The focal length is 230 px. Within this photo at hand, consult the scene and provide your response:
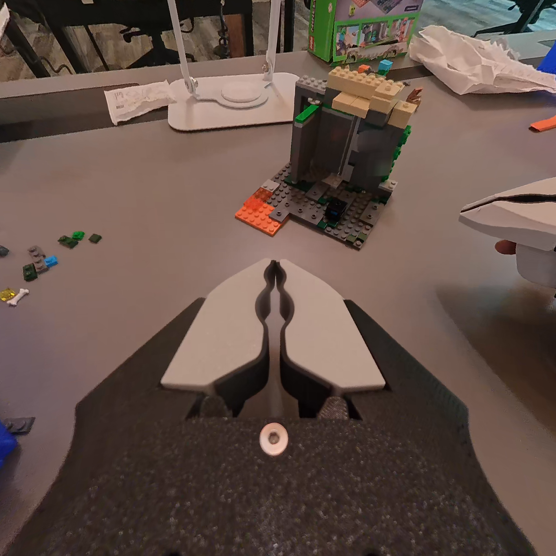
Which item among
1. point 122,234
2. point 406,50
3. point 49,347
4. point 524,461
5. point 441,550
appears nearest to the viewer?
point 441,550

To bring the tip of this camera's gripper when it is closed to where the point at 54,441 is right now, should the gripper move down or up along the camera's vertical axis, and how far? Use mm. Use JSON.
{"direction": "down", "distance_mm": 112}

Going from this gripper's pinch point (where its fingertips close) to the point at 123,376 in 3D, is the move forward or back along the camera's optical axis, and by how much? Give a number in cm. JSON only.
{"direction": "back", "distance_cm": 7.9}

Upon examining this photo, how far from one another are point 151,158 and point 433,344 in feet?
1.199

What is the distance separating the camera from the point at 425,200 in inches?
10.52

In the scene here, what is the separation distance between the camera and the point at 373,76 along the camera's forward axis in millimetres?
199

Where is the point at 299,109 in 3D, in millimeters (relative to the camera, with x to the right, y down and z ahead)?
(22, -174, 240)

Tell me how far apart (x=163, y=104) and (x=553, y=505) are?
0.563 m

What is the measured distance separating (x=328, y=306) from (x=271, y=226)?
16.2cm

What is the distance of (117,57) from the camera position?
2211mm

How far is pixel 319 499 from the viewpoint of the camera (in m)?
0.041

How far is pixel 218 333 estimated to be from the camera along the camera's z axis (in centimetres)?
7.9

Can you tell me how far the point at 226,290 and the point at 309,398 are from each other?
5.3 centimetres

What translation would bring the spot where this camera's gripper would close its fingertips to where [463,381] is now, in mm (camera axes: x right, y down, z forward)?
(136, 84, 25)

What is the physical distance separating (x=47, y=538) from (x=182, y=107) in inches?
17.66

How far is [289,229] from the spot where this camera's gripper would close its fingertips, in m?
0.107

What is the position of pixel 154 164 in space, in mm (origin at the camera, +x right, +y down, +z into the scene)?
(-153, -140, 289)

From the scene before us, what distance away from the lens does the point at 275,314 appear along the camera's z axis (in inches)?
7.63

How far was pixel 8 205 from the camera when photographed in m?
0.249

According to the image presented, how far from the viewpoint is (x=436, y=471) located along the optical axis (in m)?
0.045

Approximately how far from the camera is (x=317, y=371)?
0.220ft

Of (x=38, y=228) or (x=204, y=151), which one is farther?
(x=204, y=151)

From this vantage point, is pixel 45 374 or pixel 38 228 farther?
pixel 38 228

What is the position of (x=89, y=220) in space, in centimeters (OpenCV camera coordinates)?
(-19.4, -5.9, 24.0)

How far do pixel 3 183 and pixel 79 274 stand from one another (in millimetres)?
181

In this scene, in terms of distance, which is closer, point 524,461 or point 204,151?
point 524,461

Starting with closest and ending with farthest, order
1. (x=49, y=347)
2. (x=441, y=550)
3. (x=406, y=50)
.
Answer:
(x=441, y=550) → (x=49, y=347) → (x=406, y=50)
